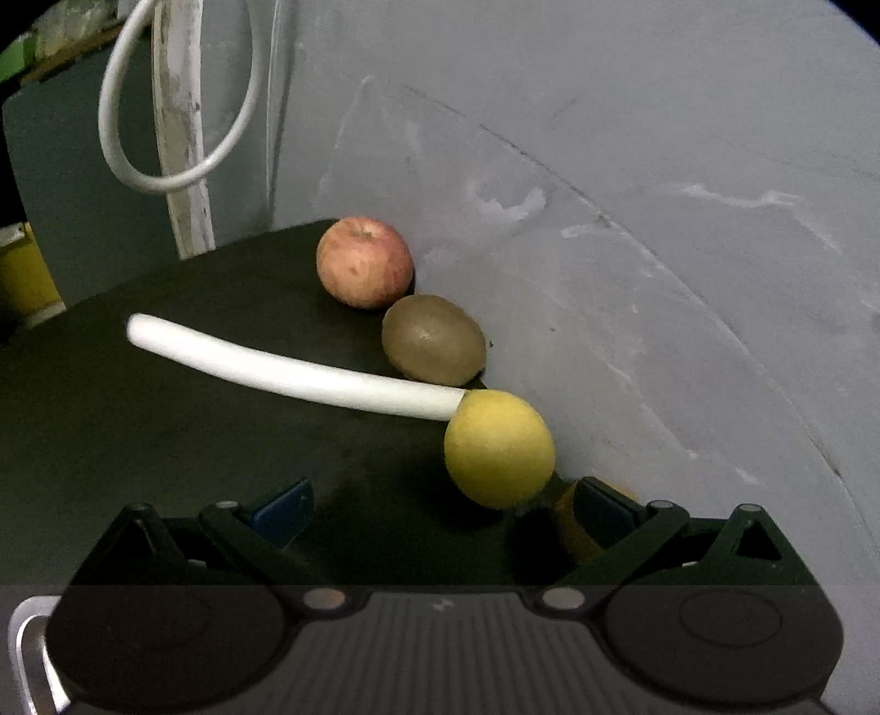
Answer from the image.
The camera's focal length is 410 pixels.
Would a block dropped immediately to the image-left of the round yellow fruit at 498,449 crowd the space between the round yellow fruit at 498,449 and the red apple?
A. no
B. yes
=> B.
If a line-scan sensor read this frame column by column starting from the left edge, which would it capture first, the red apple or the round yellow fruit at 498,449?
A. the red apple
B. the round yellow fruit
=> A.
